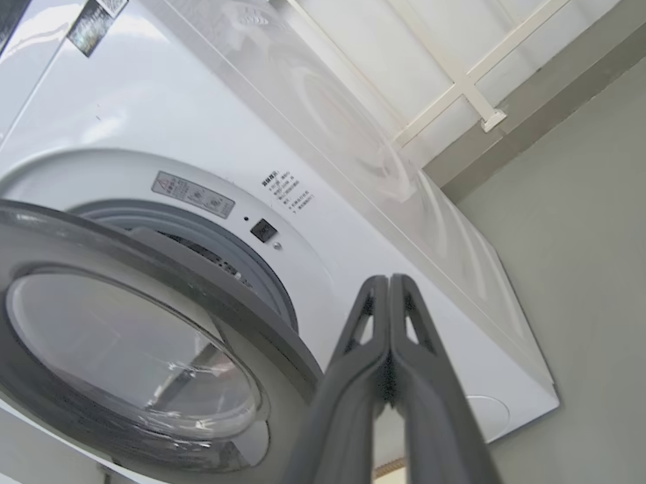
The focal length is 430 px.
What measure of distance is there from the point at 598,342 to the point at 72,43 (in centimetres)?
73.3

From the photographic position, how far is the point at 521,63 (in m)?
1.303

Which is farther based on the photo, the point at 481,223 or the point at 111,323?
the point at 481,223

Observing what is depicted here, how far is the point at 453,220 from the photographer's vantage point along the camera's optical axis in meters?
0.790

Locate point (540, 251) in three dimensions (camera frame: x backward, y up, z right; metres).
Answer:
(-0.838, -0.018, 0.441)

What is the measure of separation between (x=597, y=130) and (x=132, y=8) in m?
0.996

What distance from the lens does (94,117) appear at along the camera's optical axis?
431mm

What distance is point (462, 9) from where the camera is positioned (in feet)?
4.024

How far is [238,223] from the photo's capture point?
49.2cm

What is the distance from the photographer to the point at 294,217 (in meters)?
0.456

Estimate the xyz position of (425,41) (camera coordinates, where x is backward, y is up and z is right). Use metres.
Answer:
(-1.242, 0.584, 0.295)

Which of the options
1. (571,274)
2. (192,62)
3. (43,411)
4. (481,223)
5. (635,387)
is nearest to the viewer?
(192,62)

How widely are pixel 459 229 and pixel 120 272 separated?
593mm

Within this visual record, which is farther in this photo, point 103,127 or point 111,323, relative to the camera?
point 111,323

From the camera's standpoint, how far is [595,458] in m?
0.493

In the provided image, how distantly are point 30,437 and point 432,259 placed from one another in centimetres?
177.8

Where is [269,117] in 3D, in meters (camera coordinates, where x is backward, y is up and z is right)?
(-0.432, 0.121, -0.052)

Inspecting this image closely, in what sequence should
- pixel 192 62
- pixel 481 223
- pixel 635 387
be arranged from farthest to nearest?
pixel 481 223 > pixel 635 387 > pixel 192 62

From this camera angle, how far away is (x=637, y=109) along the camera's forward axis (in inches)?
35.11

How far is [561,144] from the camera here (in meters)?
1.042

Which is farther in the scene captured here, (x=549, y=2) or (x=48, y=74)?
(x=549, y=2)

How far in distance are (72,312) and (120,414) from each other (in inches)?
7.12

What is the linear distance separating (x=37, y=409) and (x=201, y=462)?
0.748ft
